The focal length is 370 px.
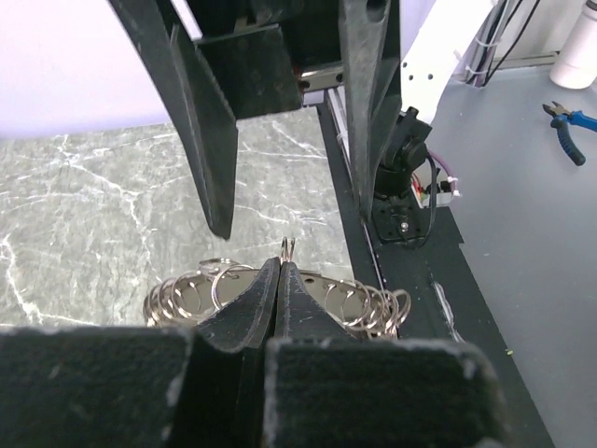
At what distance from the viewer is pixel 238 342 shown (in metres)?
0.07

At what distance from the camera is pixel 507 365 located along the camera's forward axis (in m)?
0.40

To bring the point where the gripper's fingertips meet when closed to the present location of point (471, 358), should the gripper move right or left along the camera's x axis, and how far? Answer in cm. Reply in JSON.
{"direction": "right", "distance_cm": 2.1}

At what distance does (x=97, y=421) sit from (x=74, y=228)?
2.032ft

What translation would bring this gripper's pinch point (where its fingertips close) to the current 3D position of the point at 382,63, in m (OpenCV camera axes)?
(0.043, -0.088, 0.007)

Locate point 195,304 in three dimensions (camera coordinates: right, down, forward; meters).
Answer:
(-0.110, 0.085, 0.394)

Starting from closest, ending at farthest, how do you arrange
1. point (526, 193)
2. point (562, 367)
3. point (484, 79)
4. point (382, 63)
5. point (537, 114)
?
point (382, 63), point (562, 367), point (526, 193), point (537, 114), point (484, 79)

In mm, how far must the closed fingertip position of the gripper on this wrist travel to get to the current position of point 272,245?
369

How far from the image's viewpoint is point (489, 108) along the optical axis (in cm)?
67.2

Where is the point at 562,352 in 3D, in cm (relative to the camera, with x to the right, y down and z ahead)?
(29.7, 14.1, 40.5)

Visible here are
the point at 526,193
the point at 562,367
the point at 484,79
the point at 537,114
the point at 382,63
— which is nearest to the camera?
the point at 382,63

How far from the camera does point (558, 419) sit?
366 mm

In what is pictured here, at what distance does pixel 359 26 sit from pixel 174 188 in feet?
1.70

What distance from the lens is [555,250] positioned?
0.48m

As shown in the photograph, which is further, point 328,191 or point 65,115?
point 65,115

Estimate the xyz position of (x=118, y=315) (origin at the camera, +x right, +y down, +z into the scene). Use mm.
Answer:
(-228, 113, 464)

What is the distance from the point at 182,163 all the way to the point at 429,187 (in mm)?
409

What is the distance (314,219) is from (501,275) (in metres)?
0.26

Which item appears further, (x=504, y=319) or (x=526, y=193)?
(x=526, y=193)

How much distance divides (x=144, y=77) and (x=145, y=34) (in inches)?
24.18

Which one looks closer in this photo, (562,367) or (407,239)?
(562,367)

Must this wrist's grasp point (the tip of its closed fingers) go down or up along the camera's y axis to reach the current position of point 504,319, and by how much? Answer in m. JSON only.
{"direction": "down", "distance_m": 0.093}

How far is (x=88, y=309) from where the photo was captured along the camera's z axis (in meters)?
0.47

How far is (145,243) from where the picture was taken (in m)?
0.53

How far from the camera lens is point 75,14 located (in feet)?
1.91

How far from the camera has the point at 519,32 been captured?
0.71 meters

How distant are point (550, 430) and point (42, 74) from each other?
0.91 m
